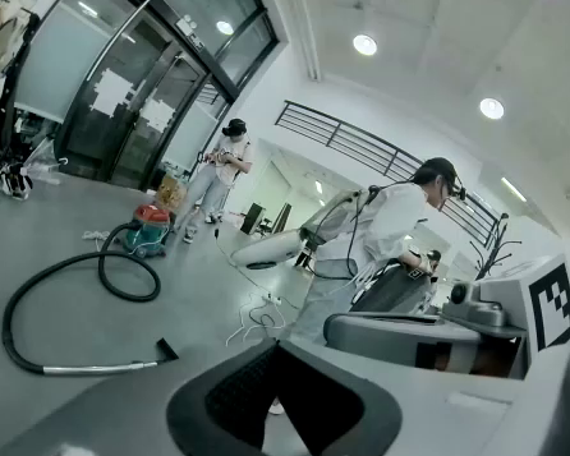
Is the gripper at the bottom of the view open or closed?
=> It looks open
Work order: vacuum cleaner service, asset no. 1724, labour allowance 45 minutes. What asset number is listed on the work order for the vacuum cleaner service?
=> The asset number listed is 1724.
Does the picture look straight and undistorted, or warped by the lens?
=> Warped, like a wide-angle lens
Estimate the camera's range to the nozzle at <166, 351>. (Unit: m) Answer in a sentence.
=> The nozzle at <166, 351> appears at a camera distance of 0.75 m.
From the viewpoint of this shot, is pixel <123, 368> under 0.2 m away?
=> no
camera to pixel <160, 225> distance pls
(Unit: m) Answer in a sentence.
=> The picture puts pixel <160, 225> at a depth of 1.40 m.
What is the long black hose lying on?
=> The long black hose is lying on the grey floor.
Check whether the distance from the camera to pixel <203, 236> is below 4 m.
=> yes
